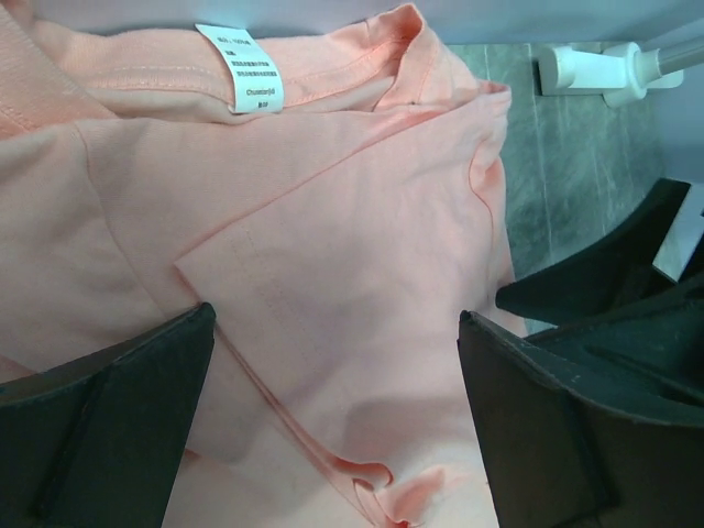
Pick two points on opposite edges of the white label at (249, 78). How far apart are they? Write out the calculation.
Real size ≈ 3.3 cm
Endpoints: (228, 27), (264, 111)
Apparent size = √((264 − 228)² + (111 − 27)²) = 91 px
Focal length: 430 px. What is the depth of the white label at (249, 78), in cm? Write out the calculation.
Depth = focal length × real size ÷ apparent size = 430 × 3.3 ÷ 91 = 15.6 cm
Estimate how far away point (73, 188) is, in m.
0.12
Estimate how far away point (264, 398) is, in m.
0.17
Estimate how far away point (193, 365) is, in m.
0.13
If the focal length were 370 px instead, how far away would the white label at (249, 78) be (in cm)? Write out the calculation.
Depth = focal length × real size ÷ apparent size = 370 × 3.3 ÷ 91 = 13.4 cm
